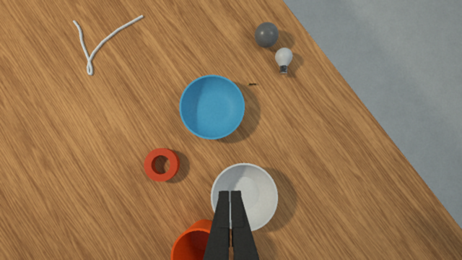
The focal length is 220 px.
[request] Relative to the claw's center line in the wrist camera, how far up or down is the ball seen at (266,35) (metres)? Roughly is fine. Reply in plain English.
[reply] Offset is 0.10 m up.
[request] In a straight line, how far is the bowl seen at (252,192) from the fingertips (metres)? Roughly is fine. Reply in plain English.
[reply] I'd put it at 0.24 m.
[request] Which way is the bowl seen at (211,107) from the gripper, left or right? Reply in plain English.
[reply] Pretty sure it's left.
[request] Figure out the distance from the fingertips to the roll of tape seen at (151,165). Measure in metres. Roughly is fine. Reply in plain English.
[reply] It's 0.26 m.
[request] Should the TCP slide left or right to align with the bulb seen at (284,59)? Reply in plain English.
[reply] Right, that's it.
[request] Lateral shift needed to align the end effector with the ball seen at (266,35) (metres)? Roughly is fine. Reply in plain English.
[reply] From here, 0.07 m to the right.
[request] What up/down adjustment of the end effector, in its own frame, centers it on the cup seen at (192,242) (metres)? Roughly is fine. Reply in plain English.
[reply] Move 0.22 m down.
